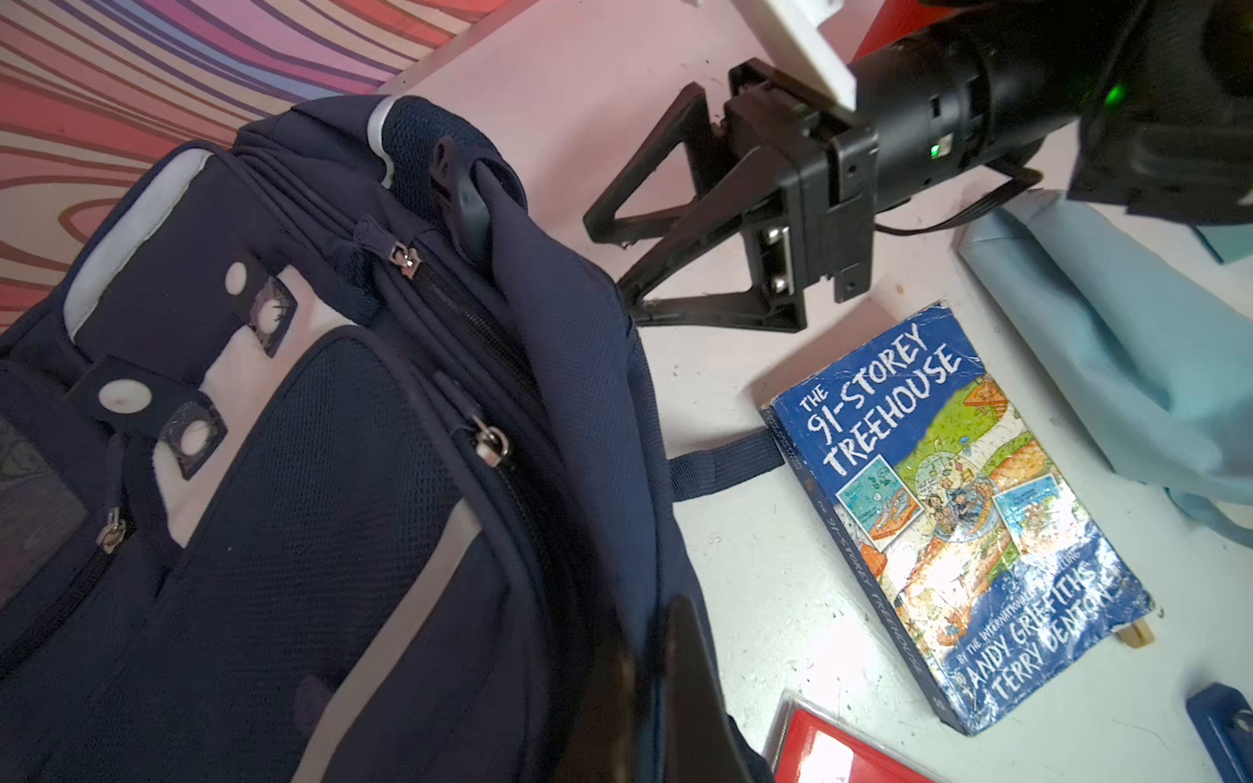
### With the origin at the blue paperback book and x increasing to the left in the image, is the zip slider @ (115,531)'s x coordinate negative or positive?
positive

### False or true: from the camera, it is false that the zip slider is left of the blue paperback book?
false

